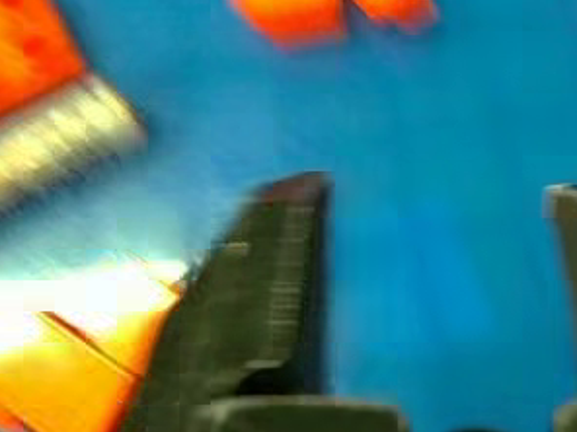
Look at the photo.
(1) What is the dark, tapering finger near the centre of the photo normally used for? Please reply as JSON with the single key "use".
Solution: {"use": "gripping and holding objects"}
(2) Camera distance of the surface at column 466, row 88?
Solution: about 0.195 m
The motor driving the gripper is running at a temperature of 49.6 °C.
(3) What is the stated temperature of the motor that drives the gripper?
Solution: 49.6 °C
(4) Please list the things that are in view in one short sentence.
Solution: The photo shows dark gripper fingers, a blue surface, several blurred orange items and a pale ribbed band attached to or beside one of them.
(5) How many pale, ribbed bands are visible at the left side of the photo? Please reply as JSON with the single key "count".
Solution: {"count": 1}
